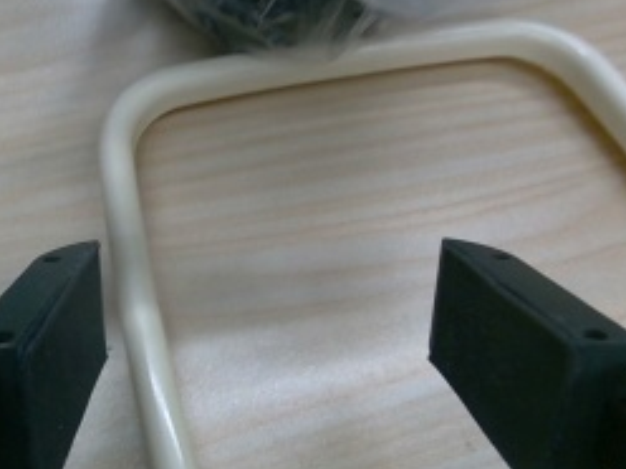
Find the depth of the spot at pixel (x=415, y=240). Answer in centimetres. 15.9
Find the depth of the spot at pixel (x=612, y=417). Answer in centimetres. 7.4
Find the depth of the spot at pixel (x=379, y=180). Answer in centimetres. 16.7
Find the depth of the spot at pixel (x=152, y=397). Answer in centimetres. 12.2
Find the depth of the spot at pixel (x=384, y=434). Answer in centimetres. 13.0
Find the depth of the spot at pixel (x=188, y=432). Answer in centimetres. 12.1
